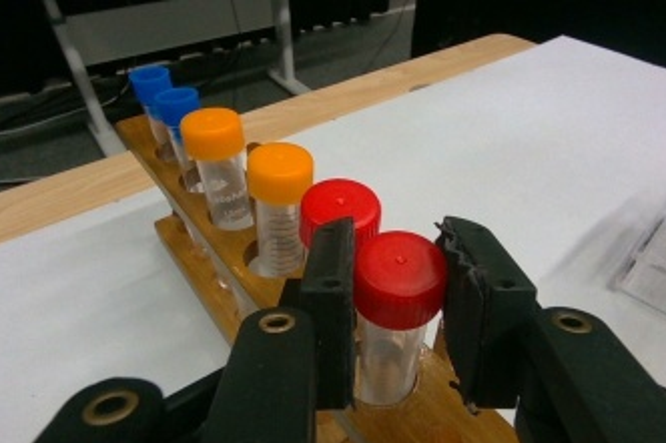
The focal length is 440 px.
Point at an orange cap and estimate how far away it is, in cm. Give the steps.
Pixel: (211, 125)
Endpoints: (181, 134), (241, 134)
Apparent size = 241 - 181 = 60 px
True size ≈ 2.0 cm
Depth = focal length · true size / apparent size = 440 · 2.0 / 60 = 14.7 cm
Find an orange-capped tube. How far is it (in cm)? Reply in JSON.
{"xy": [277, 159], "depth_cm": 13.7}
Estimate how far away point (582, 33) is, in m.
1.112
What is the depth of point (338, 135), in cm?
39.4
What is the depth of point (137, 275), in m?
0.266
